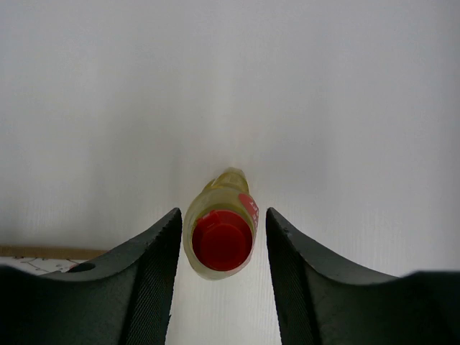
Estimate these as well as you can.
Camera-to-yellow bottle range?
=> It's 128mm away.
